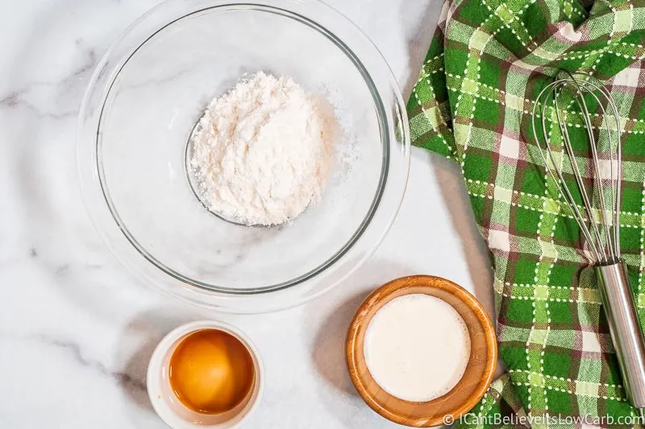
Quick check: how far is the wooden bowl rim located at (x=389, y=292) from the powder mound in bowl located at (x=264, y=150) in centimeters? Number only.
12.9
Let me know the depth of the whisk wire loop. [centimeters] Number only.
60.9
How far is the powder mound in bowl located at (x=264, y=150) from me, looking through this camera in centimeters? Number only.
55.2
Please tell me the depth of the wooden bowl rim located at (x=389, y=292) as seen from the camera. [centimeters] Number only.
58.4
